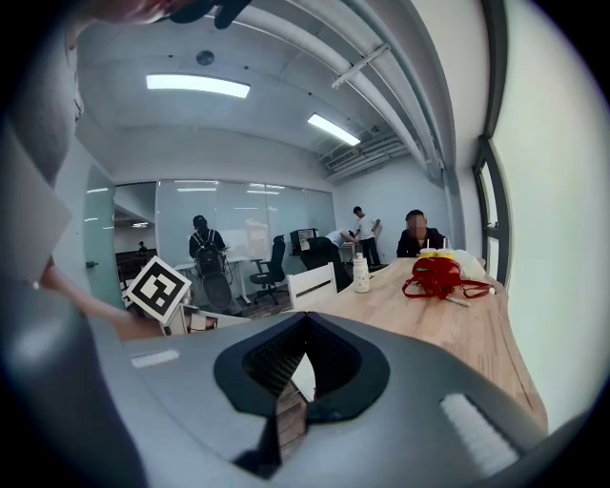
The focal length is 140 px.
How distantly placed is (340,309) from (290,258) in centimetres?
274.1

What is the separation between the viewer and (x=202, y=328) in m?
0.149

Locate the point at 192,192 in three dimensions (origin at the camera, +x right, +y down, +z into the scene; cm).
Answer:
(-216.3, -94.9, 220.2)

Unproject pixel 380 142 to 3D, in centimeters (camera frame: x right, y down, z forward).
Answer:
(162.8, -220.5, 258.7)

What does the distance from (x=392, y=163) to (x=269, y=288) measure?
3.870 meters

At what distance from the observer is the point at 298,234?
118.21 inches

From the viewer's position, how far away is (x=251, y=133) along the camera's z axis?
8.448 ft

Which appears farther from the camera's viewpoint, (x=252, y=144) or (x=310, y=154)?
(x=310, y=154)

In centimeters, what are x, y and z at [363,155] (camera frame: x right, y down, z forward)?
(133.4, -203.9, 295.5)

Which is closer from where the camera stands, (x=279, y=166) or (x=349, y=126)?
(x=349, y=126)

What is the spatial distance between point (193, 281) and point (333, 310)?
2.492 metres

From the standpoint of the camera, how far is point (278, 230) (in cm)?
328.0

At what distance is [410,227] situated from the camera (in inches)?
48.63

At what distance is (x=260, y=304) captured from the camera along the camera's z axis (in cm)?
224.4

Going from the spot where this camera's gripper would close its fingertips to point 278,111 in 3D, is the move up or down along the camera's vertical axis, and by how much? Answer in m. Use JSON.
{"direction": "up", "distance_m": 2.416}

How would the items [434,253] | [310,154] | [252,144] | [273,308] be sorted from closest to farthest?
[434,253] → [273,308] → [252,144] → [310,154]

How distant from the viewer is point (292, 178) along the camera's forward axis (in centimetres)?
341.2

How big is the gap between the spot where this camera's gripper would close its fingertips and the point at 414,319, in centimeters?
47.8

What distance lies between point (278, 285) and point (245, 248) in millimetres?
1059

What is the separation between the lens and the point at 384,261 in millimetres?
3358

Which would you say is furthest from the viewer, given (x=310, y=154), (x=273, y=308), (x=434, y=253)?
(x=310, y=154)

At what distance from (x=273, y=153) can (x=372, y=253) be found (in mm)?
3426

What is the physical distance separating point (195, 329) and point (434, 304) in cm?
68.4

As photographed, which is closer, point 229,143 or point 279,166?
point 229,143

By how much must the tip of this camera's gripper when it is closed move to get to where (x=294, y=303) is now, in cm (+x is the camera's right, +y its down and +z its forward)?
(-6.0, 26.8, 61.0)

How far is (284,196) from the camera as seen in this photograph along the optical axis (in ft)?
11.084

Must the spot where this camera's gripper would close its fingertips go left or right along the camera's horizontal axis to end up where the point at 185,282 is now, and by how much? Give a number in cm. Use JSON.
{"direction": "left", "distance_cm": 14.8}
